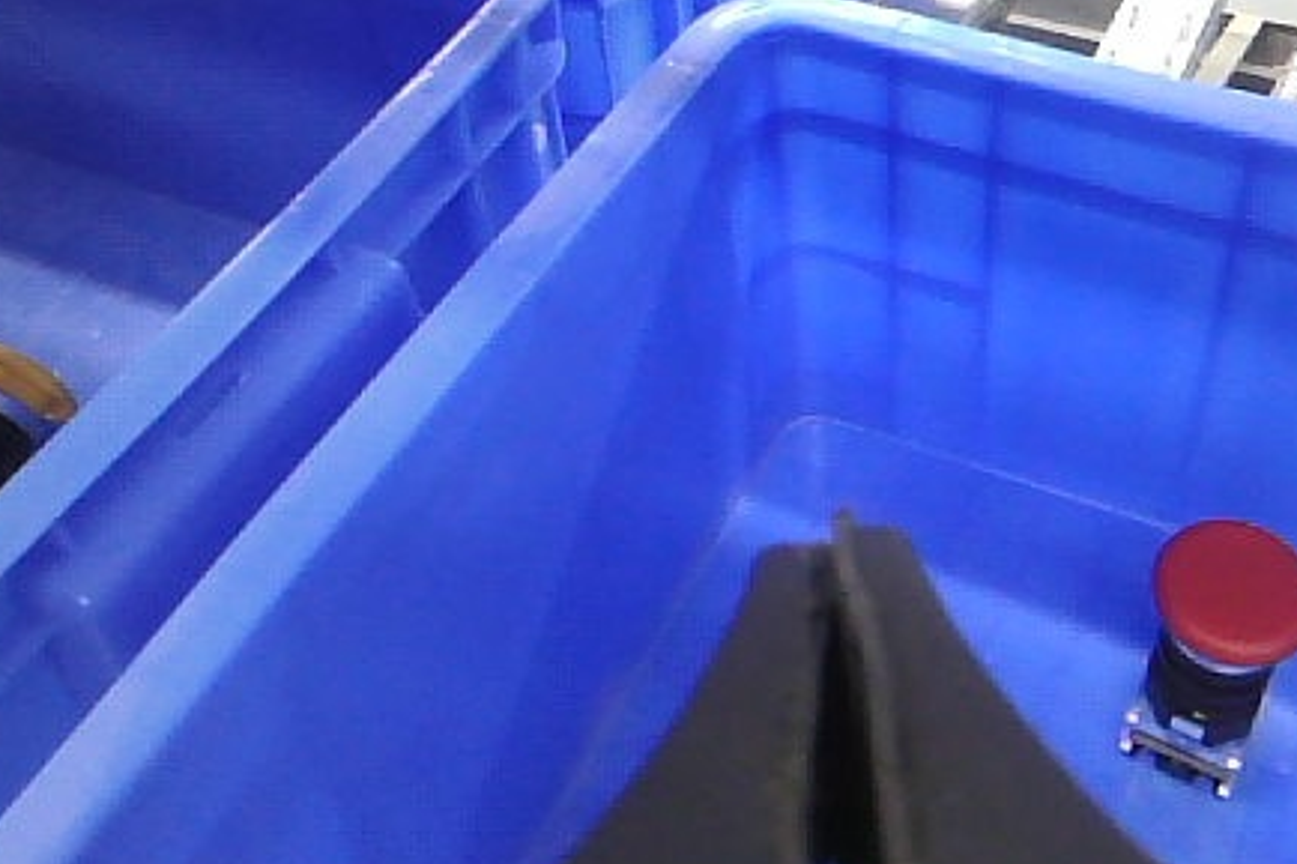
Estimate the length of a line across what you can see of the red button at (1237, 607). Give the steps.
Real size ≈ 3.6 cm
Edges: (1237, 521), (1237, 665)
Size in pixels = 665 − 521 = 144 px
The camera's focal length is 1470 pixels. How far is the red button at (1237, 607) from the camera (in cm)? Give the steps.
Distance = focal length × real size ÷ size in pixels = 1470 × 3.6 ÷ 144 = 36.8 cm
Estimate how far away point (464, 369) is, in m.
0.303
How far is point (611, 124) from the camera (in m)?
0.358
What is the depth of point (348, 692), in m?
0.291
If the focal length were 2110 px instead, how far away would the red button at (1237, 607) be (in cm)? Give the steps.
Distance = focal length × real size ÷ size in pixels = 2110 × 3.6 ÷ 144 = 52.8 cm
